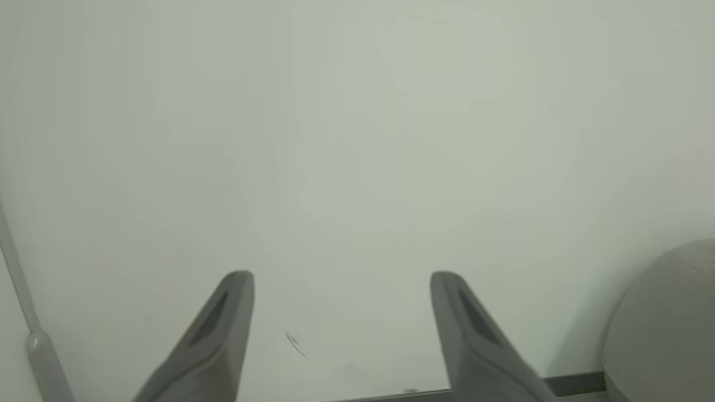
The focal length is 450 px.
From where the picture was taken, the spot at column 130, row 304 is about 23.8 in away.
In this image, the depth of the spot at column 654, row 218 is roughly 27.2 in.
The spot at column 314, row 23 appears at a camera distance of 20.7 in.
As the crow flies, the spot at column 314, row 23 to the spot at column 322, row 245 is 11.2 in.
